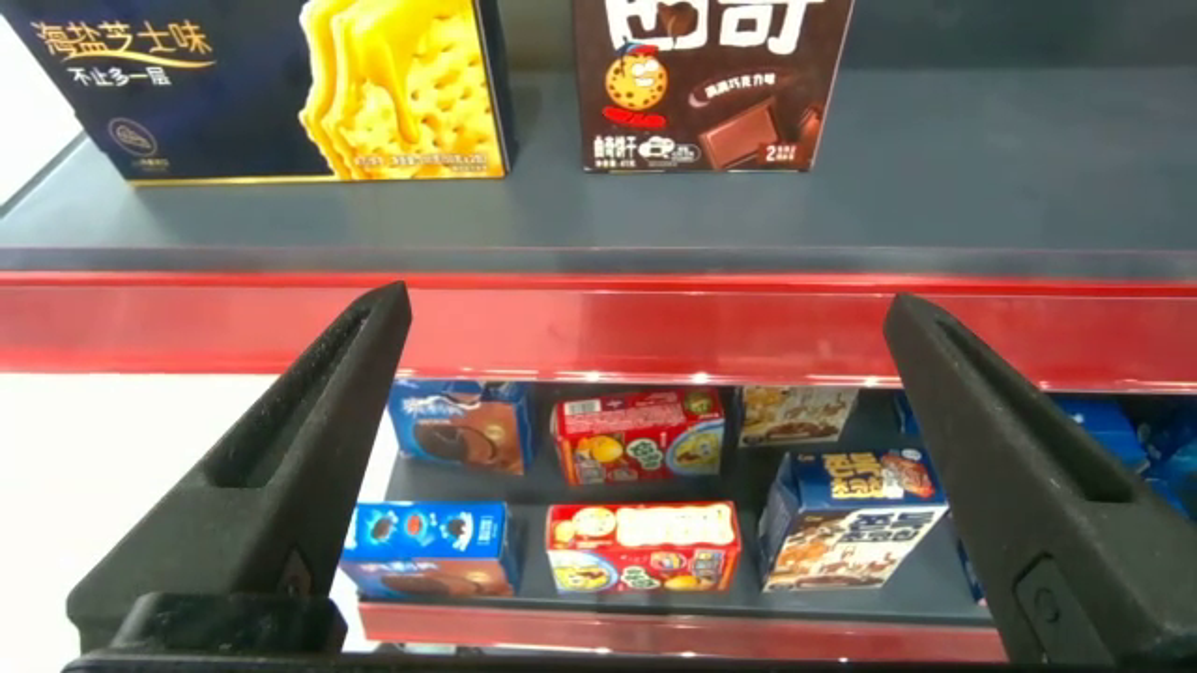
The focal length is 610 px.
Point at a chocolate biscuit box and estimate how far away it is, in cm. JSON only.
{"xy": [704, 71], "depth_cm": 19.9}
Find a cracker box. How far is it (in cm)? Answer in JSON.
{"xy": [663, 544], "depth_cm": 43.9}
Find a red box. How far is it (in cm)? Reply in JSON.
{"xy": [633, 436], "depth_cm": 50.3}
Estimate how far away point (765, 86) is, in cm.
20.4
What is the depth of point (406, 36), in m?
0.201
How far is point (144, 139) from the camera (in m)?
0.221
